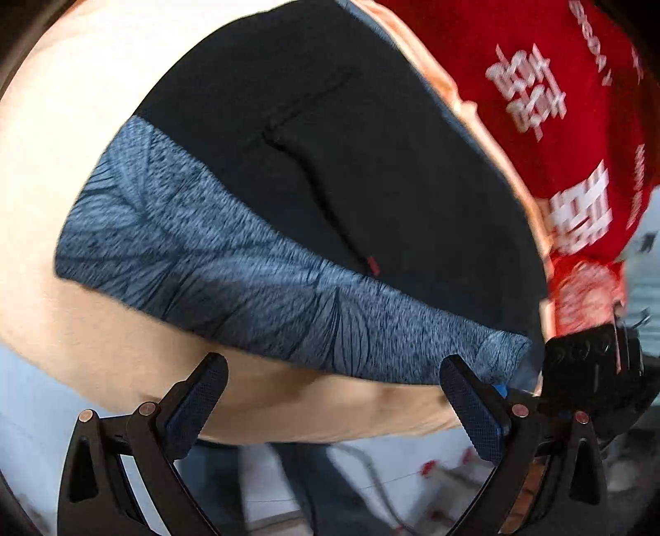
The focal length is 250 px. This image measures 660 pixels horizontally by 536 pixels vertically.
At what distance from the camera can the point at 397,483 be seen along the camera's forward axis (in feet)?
2.893

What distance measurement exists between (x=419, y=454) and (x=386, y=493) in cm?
24.5

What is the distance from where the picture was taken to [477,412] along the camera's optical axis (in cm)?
7.0

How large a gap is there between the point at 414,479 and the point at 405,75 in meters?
1.444

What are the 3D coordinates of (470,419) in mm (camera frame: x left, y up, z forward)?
(-52, -52, 75)

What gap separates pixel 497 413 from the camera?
61 millimetres

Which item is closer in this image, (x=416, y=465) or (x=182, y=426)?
(x=182, y=426)

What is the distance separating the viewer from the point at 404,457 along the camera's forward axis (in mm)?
901

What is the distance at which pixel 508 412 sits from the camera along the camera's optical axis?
6.1cm

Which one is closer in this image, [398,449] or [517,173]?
[517,173]

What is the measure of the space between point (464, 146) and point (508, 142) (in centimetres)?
23.3

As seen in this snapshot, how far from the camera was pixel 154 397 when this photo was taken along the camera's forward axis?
0.096 meters

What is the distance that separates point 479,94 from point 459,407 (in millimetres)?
467

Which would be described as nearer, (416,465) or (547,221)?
(547,221)

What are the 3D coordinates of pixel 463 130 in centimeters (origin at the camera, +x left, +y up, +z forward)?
(-18.2, 20.9, 27.4)

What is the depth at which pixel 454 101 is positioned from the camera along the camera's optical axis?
0.300 meters

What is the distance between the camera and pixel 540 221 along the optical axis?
19.99 inches
